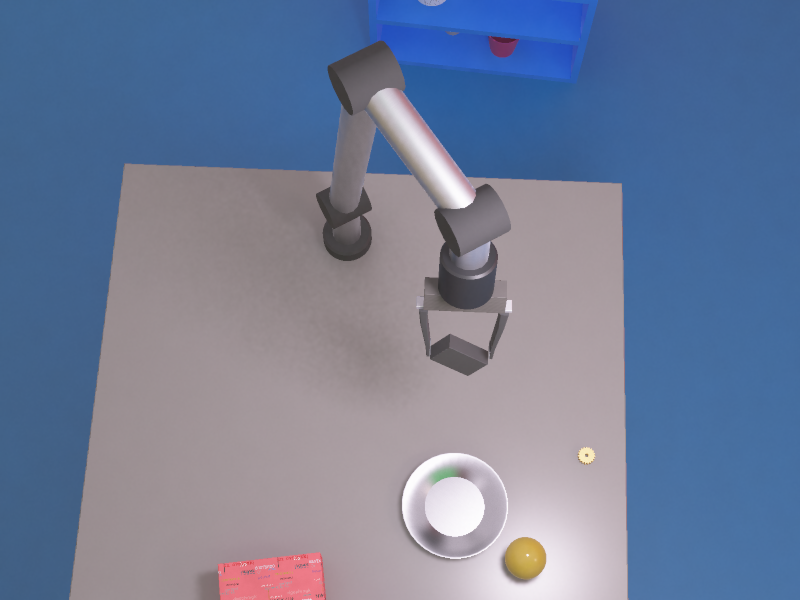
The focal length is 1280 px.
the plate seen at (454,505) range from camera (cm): 210
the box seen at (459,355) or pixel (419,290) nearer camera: box seen at (459,355)
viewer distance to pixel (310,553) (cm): 202
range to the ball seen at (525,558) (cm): 201
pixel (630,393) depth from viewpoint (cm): 293
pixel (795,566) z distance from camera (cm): 280
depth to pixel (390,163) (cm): 312
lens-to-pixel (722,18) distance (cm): 325
